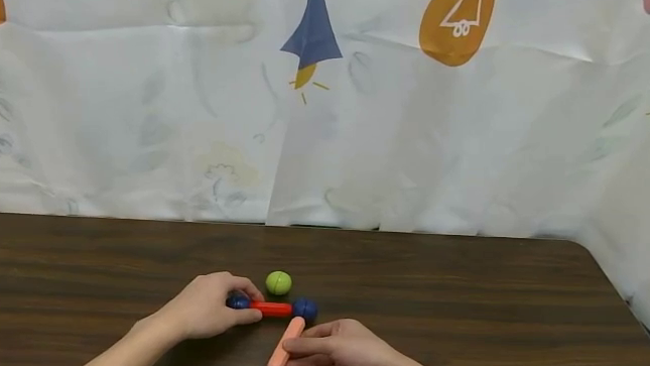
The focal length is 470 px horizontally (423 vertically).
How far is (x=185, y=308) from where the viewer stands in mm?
461

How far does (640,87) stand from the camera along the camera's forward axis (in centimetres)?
67.4

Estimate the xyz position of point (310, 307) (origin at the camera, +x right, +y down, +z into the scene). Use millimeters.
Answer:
(-19, 174, 573)

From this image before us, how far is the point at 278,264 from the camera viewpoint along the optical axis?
2.177ft

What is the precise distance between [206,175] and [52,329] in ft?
0.997

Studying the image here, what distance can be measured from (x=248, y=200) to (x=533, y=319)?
437 millimetres

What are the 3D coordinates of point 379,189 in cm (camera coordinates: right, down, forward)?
(8.1, 1.3, 72.6)

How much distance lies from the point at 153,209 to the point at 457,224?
0.479 metres

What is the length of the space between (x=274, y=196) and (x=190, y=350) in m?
0.268

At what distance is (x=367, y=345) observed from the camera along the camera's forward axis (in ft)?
1.540

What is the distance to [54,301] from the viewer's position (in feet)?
1.807

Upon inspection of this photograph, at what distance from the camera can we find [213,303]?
48.6 cm

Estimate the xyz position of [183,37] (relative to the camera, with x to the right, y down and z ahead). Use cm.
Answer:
(-16.4, -18.5, 54.5)

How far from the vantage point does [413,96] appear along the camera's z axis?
632mm

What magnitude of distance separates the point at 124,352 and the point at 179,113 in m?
0.341

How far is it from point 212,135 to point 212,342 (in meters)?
0.304

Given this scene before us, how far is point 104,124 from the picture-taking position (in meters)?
0.590

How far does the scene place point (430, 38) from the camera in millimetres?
538
